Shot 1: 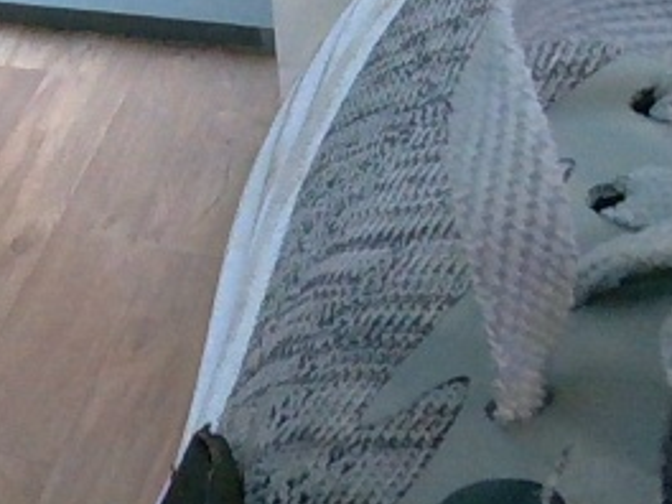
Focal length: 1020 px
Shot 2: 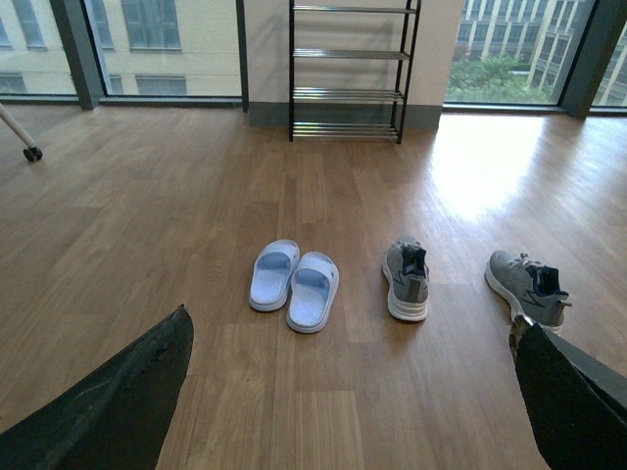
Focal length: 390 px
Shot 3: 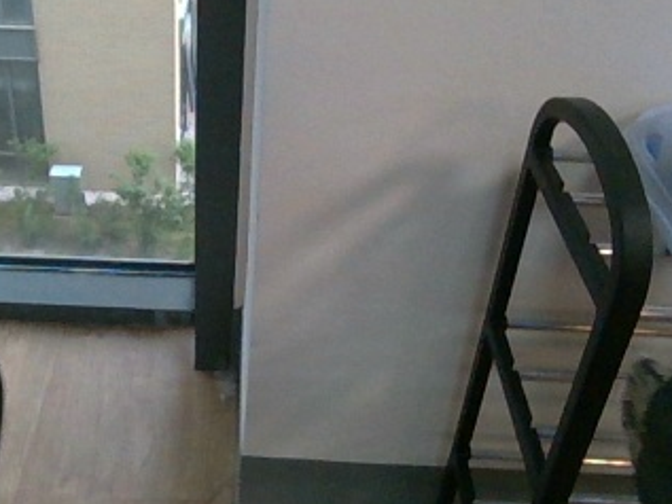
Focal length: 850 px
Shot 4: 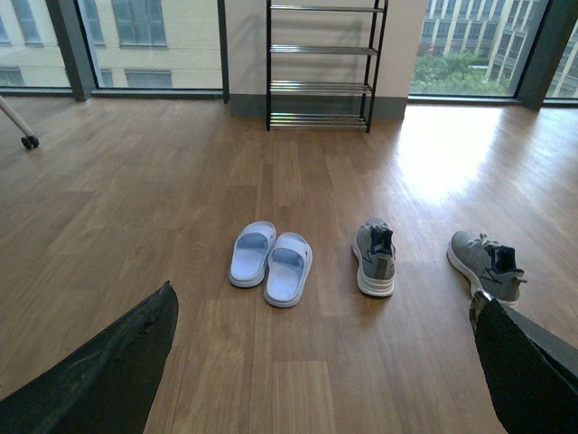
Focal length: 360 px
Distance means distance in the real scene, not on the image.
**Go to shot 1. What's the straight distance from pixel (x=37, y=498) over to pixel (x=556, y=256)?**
approx 81.8 cm

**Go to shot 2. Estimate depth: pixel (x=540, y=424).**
Pixel (x=540, y=424) sits about 8.7 cm away.

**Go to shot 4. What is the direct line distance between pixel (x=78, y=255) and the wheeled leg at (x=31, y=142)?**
Just about 90.0 cm.

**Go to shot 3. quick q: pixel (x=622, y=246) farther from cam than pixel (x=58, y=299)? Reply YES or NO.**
NO.

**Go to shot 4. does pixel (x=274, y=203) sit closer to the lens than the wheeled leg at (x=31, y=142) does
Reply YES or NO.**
YES.

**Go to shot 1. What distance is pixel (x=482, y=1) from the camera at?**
13.6 cm.

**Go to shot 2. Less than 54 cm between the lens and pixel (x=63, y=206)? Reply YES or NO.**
NO.

